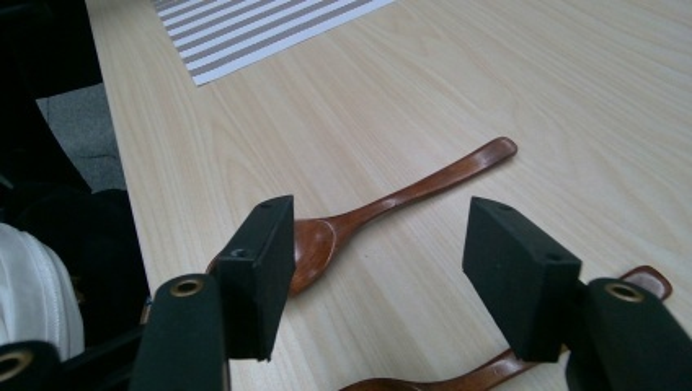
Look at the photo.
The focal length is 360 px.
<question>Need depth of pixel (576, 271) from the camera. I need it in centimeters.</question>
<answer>7.0 centimeters</answer>
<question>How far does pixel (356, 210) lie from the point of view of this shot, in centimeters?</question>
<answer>18.9 centimeters</answer>
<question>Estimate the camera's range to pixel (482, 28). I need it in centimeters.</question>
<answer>28.4 centimeters</answer>
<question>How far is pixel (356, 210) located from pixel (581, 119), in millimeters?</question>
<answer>155 millimeters</answer>
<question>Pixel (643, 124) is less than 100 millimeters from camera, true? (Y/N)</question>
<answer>N</answer>
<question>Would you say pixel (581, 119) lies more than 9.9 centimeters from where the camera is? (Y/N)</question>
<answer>Y</answer>
